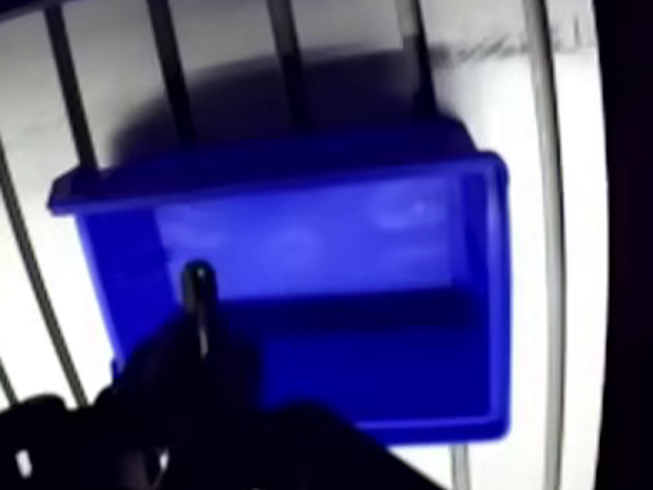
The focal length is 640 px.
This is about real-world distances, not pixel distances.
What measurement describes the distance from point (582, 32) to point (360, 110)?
0.316ft

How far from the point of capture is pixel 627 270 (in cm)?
119.5

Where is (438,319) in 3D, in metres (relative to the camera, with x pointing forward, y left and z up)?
(0.276, -0.049, -0.032)

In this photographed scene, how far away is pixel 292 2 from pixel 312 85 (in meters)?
0.035

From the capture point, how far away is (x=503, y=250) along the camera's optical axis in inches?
7.59

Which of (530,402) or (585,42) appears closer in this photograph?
(585,42)

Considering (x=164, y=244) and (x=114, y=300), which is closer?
(x=114, y=300)

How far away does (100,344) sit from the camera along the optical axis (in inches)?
12.19

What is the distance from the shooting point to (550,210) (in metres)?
0.268

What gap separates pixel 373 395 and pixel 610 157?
1060mm

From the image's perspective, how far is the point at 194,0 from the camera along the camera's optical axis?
0.244 m

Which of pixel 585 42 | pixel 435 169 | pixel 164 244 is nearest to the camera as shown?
pixel 435 169

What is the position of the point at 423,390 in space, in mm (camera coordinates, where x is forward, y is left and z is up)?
(238, -37, -55)

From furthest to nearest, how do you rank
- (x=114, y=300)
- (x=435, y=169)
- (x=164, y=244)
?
1. (x=164, y=244)
2. (x=114, y=300)
3. (x=435, y=169)

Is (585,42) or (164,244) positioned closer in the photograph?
(585,42)

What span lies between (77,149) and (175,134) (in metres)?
0.050

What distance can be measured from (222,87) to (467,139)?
0.104m

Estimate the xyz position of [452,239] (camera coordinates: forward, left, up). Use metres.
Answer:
(0.268, -0.053, 0.003)

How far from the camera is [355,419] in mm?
229

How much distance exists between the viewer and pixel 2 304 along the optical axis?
309mm

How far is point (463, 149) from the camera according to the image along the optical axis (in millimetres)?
197

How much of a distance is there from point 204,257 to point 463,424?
13.6 cm

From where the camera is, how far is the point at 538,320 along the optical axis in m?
0.278
